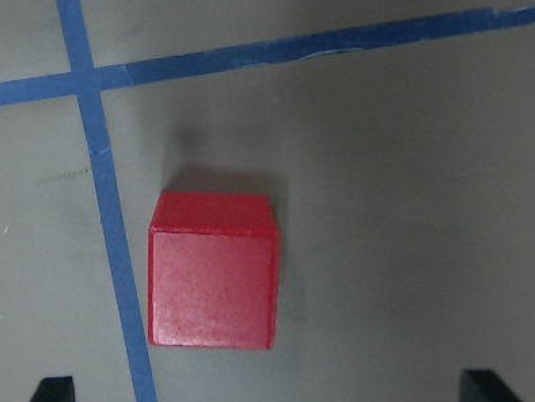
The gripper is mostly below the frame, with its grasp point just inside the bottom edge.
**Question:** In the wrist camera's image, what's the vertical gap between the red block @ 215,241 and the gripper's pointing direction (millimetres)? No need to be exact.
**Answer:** In the wrist view, the vertical jog that puts the tool tip in line with the red block @ 215,241 is 19 mm up.

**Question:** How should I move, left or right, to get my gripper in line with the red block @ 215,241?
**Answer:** Compared with the jaws, the red block @ 215,241 is off to the left.

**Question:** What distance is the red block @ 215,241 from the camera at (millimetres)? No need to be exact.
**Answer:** From the viewpoint of this photo, the red block @ 215,241 is 235 mm away.

